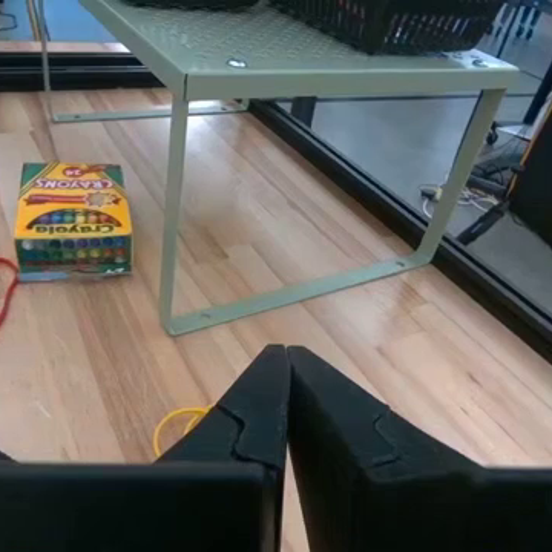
The real-world width of the crayon box is close to 7.2 centimeters.
The crayon box has a depth from the camera of 32.6 centimeters.
